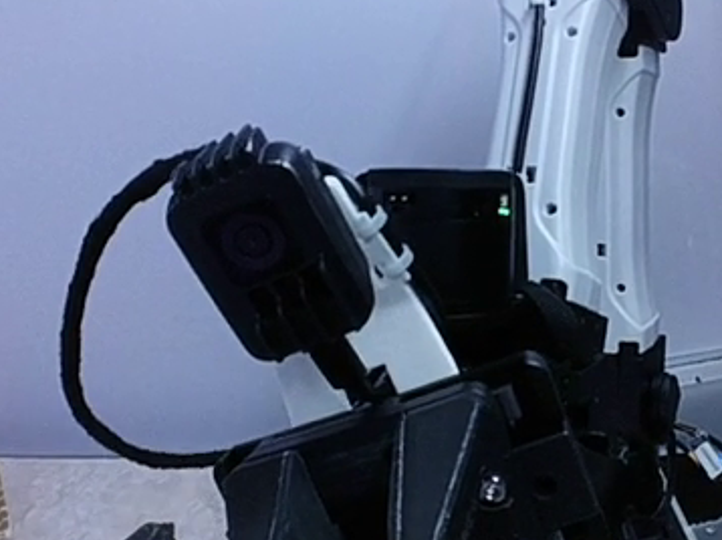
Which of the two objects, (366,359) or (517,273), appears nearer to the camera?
(366,359)

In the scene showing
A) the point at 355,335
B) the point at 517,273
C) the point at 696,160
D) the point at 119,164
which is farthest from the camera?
the point at 119,164

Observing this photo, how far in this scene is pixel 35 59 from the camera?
65.7cm

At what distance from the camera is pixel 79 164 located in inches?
27.07

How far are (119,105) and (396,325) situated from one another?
0.56 metres

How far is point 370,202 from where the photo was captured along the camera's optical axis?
187 mm

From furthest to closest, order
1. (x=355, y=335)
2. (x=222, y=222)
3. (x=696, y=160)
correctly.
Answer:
(x=696, y=160) > (x=355, y=335) > (x=222, y=222)

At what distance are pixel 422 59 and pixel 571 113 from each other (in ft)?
1.09

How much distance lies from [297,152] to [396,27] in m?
0.50

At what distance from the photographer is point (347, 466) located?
0.18 m

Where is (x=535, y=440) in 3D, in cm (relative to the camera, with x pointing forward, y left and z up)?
(17.9, -4.4, -4.5)

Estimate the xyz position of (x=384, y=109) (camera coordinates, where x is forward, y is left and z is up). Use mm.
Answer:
(644, -20, 147)

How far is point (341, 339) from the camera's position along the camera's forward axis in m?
0.18

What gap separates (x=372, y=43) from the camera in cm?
62.5

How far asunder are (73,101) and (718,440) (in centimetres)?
67.7

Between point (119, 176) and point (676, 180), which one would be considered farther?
point (119, 176)

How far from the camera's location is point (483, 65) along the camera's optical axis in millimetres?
622

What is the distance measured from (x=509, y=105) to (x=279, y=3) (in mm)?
365

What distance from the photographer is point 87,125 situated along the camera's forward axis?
0.67 metres

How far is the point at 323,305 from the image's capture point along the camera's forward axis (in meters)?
0.17

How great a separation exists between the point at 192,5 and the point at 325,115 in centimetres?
16.7

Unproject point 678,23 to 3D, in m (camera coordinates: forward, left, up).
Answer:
(0.379, -0.188, 0.148)

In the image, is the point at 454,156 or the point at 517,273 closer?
the point at 517,273
